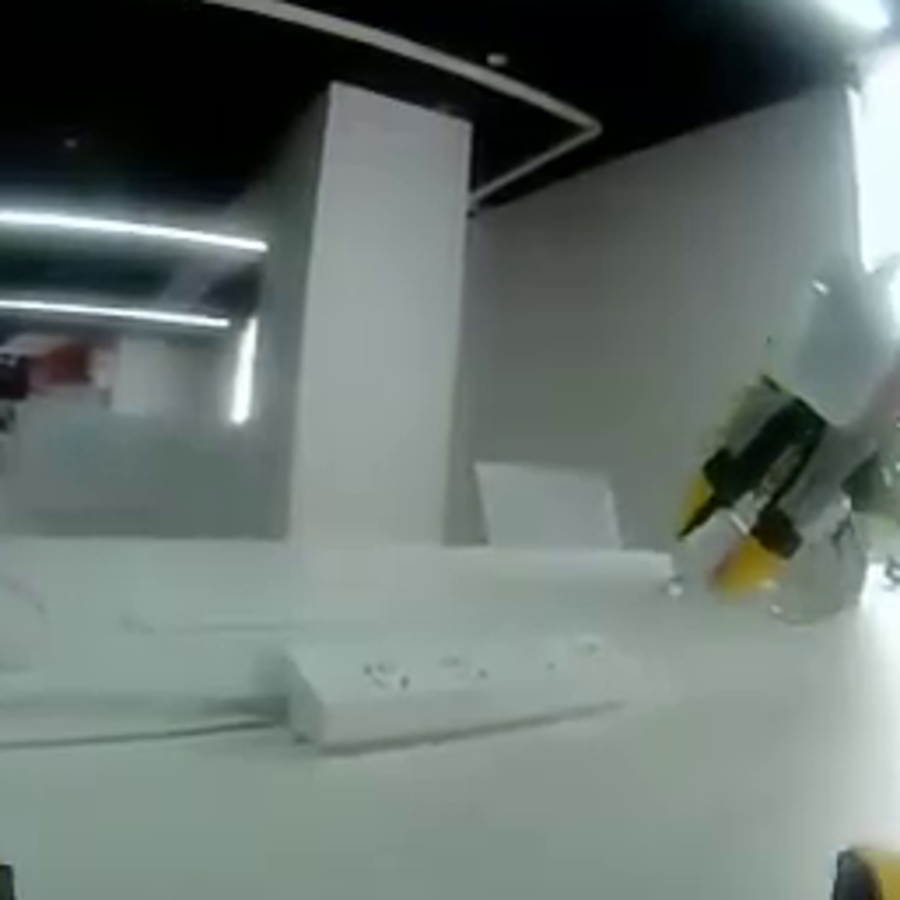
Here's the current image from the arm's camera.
What's the actual width across the white power strip at <362, 695>?
A) 139 mm B) 42 mm C) 77 mm

B

